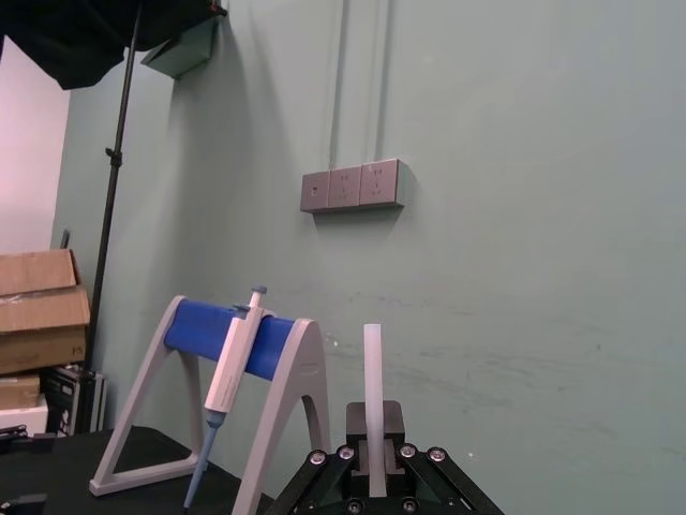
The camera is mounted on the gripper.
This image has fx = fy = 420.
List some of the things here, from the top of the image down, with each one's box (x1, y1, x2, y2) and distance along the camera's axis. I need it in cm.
1. black fabric: [0, 0, 224, 89]; 110.4 cm
2. pink wall socket: [359, 159, 401, 206]; 83.7 cm
3. pink wall socket: [328, 165, 361, 208]; 90.0 cm
4. pink wall socket: [300, 172, 330, 212]; 95.7 cm
5. cardboard box: [0, 250, 90, 374]; 160.5 cm
6. white pipette: [183, 286, 272, 511]; 46.8 cm
7. cardboard box: [0, 374, 40, 410]; 149.7 cm
8. white box: [0, 395, 48, 436]; 147.3 cm
9. black fabric: [0, 427, 239, 515]; 60.3 cm

